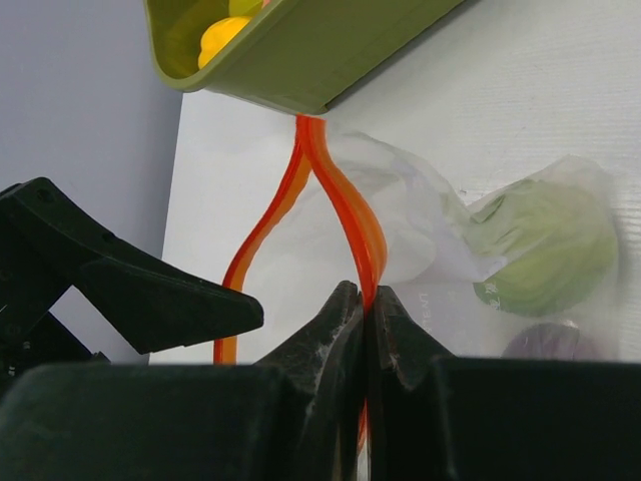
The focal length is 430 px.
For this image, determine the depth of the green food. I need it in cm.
29.9
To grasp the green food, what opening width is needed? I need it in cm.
9.2
